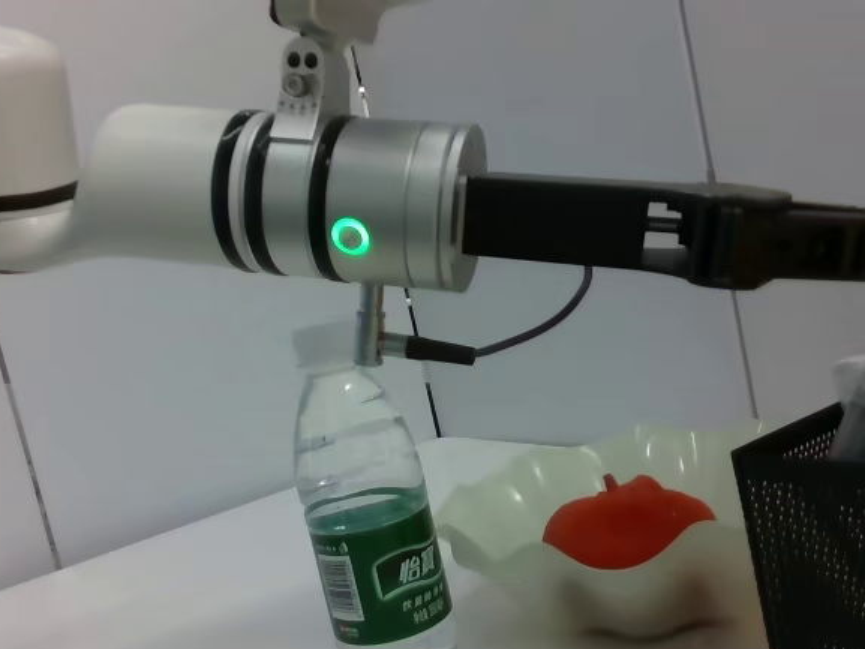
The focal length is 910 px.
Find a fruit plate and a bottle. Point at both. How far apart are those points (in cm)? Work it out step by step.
Fruit plate: at (700, 580), depth ≈ 39.7 cm
Bottle: at (360, 480), depth ≈ 41.4 cm
Offset in the image plane ≈ 15.4 cm
Depth offset = 41.4 - 39.7 = 1.7 cm
Straight-line distance = √(offset in the image plane² + depth offset²) = √(15.4² + 1.7²) = 15.5 cm
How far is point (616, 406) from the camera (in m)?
0.765
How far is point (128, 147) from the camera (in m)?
0.349
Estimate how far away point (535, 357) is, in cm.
83.6
